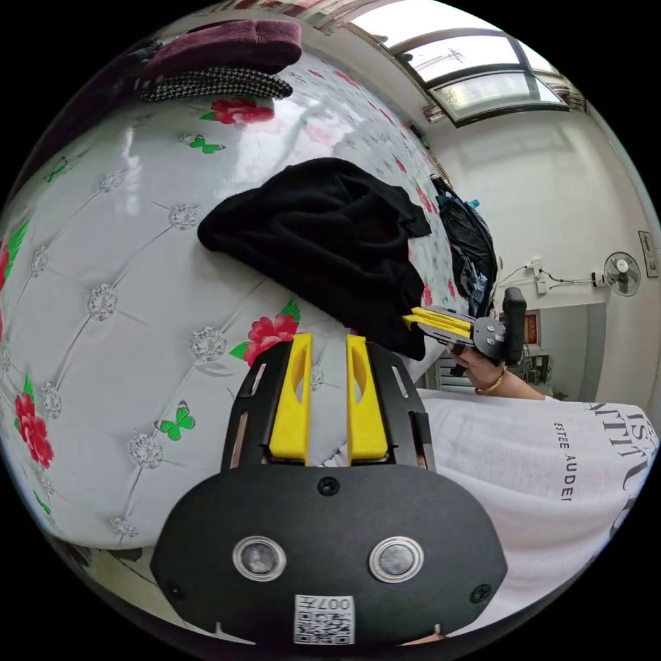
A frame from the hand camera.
Looking at pixel (266, 200) and pixel (350, 315), what sits nearer the lens is pixel (266, 200).
Looking at pixel (264, 169) and pixel (219, 381), what sits nearer the lens is pixel (219, 381).
Looking at pixel (485, 307) and pixel (348, 300), what sits nearer the lens is pixel (348, 300).
The distance from the camera to pixel (487, 273) is 94.8 centimeters.
